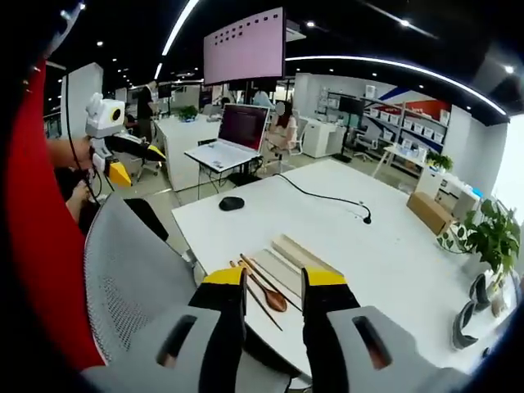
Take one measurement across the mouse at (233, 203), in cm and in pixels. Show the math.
True size ≈ 9.5 cm
Endpoints: (219, 203), (244, 203)
Size in the image = 244 − 219 = 25 px
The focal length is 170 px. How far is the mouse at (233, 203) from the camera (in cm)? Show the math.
Depth = focal length × true size ÷ size in the image = 170 × 9.5 ÷ 25 = 64.6 cm
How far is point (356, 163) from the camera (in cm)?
393.2
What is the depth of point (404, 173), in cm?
369.0
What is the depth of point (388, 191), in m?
0.942
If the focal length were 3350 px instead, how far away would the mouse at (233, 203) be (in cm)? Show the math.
Depth = focal length × true size ÷ size in the image = 3350 × 9.5 ÷ 25 = 1273.0 cm
